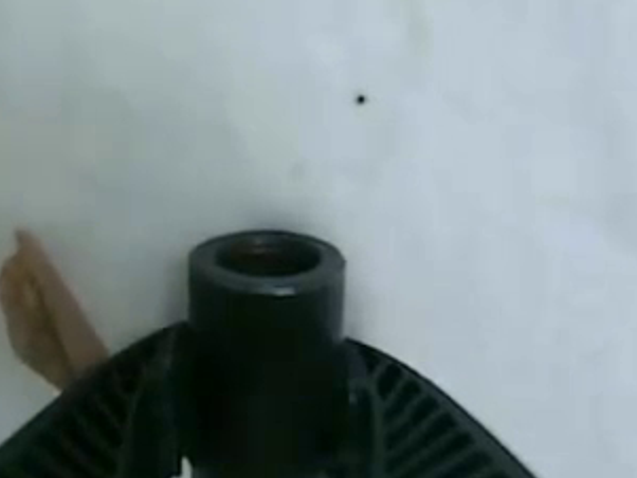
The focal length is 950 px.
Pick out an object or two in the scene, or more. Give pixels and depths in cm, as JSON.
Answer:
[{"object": "black sleeve", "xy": [265, 352], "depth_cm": 10.5}]

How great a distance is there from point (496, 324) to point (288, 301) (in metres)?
0.029

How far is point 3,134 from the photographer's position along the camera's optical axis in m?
0.107

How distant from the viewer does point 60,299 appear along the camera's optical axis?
115mm

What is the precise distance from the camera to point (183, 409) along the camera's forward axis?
0.114m

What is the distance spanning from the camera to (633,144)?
4.26 inches

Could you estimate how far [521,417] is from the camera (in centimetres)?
12.3

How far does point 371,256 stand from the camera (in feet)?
0.373

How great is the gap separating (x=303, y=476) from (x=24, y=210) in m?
0.046

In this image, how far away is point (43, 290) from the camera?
0.114 m

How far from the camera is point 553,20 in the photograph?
0.103 metres

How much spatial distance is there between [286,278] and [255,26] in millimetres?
28

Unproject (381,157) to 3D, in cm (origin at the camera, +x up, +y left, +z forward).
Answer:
(0.9, -0.7, 10.9)

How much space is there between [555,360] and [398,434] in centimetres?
2.7

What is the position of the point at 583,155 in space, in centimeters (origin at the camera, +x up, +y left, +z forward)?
(0.9, -3.0, 10.9)
